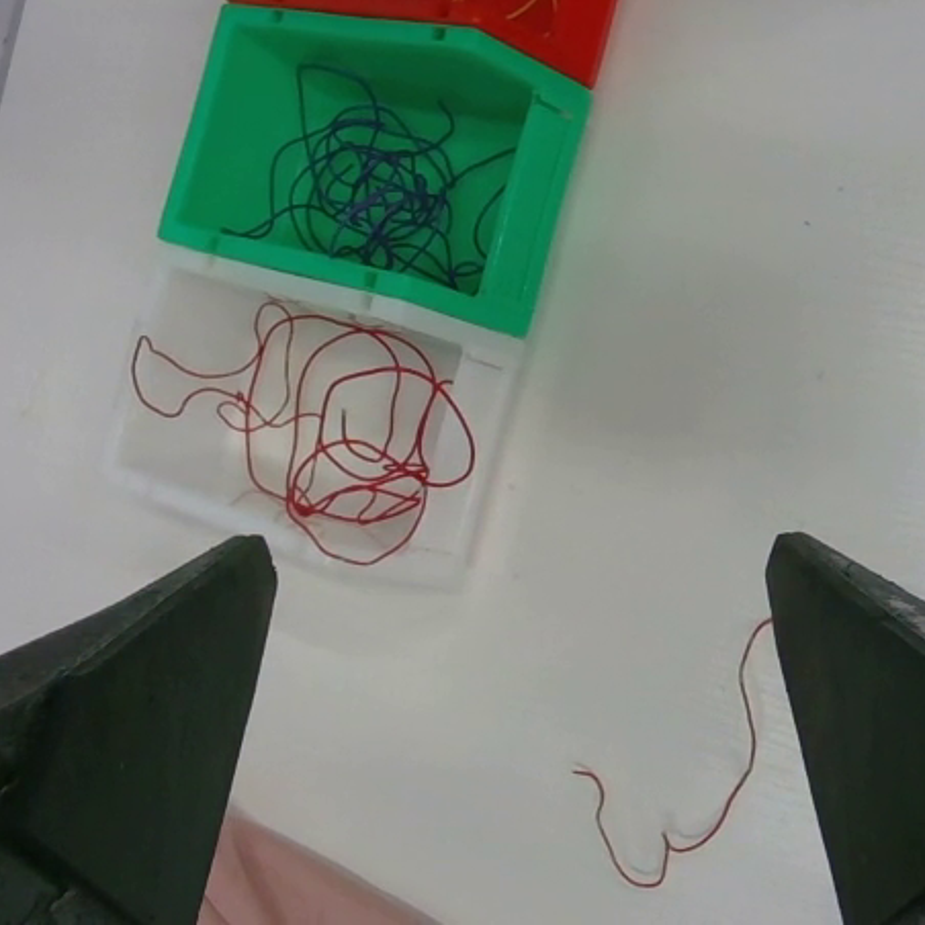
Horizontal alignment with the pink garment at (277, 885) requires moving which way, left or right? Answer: left
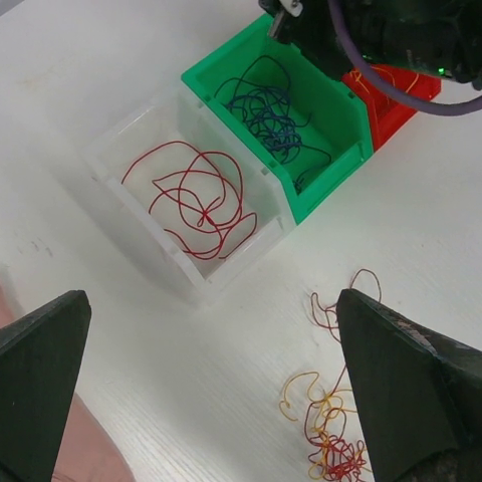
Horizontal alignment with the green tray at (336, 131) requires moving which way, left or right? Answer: right
